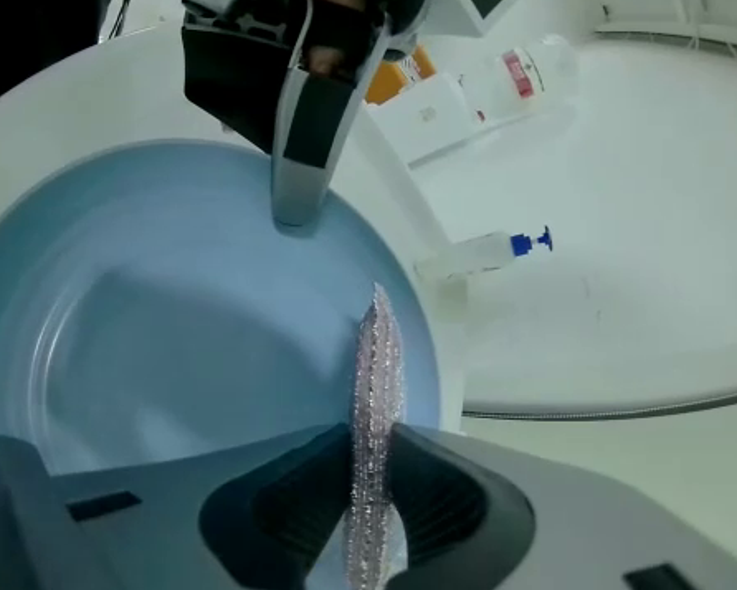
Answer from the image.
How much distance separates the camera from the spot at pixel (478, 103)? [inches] ~31.4 inches.
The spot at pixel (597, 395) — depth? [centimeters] ~28.5 centimeters.
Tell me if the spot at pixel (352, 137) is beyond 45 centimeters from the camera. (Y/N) N.
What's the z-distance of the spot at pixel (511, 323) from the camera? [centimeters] ~34.4 centimeters.
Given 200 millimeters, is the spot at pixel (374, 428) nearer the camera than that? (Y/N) Y.
